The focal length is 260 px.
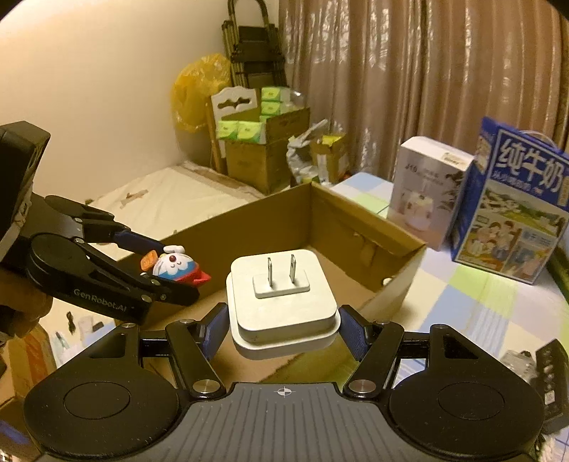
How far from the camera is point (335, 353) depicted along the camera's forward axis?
25.3cm

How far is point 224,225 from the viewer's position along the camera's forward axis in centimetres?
34.8

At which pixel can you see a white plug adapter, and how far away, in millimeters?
[283, 302], 119 millimeters

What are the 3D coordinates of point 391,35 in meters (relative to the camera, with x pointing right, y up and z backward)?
(0.591, 1.158, -1.028)

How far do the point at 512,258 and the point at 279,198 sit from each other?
462mm

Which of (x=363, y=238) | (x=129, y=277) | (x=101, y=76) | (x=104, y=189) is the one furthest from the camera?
(x=104, y=189)

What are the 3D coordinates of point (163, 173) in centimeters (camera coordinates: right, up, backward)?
(-72.6, 43.7, -144.1)

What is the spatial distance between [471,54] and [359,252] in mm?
1326

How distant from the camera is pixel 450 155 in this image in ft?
1.295

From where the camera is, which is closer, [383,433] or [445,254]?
[383,433]

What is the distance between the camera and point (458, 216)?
443 mm

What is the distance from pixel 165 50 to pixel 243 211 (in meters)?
1.411

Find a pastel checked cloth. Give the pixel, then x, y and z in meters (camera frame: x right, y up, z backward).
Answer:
(462,302), at (0.304, -0.096, -0.372)

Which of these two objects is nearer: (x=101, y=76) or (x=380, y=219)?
(x=380, y=219)

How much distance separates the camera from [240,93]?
1.315 m

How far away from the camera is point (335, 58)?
133.0cm

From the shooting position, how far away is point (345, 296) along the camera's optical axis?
15.65 inches

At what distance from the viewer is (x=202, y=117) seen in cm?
127.8

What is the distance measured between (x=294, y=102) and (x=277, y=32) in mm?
781
